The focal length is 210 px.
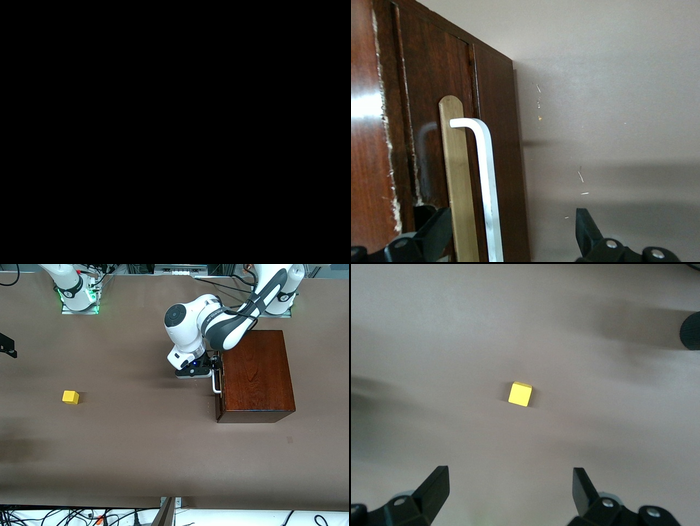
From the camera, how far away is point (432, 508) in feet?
0.41

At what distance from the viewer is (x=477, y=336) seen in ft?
1.84

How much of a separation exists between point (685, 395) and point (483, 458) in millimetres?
592

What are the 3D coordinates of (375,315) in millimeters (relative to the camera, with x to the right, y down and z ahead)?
(-407, -215, 561)

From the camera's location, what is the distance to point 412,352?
1.888ft

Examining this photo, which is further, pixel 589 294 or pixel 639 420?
pixel 639 420

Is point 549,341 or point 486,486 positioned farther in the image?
point 486,486

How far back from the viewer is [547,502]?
645 mm

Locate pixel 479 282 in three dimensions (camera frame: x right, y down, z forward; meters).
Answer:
(-0.120, -0.290, 0.535)

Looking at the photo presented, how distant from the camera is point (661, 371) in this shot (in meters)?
0.56

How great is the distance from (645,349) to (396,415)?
2.353 ft

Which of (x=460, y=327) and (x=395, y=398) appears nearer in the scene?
(x=460, y=327)

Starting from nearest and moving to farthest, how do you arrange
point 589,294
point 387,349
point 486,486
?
point 589,294, point 387,349, point 486,486

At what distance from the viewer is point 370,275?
0.54 meters

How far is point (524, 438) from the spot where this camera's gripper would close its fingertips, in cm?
45.0

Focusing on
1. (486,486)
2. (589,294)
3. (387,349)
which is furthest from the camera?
(486,486)

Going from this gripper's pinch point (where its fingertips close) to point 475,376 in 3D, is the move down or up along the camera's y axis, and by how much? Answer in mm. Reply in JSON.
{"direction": "up", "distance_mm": 114}

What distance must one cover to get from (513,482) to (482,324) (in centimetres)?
46.3

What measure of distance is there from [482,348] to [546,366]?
0.18 m

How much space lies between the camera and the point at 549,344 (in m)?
0.56

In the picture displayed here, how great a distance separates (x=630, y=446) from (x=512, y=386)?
37.9 centimetres

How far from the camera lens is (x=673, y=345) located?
0.54 metres

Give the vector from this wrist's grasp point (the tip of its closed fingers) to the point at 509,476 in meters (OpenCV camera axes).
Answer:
(-0.043, 0.181, 0.469)

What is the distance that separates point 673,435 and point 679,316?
1.052ft

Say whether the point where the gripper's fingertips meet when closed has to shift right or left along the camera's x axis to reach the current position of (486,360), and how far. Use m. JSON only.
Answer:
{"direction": "left", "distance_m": 0.098}

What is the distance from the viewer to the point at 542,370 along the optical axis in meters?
0.57

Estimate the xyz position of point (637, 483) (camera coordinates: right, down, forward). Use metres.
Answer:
(0.328, 0.261, 0.621)
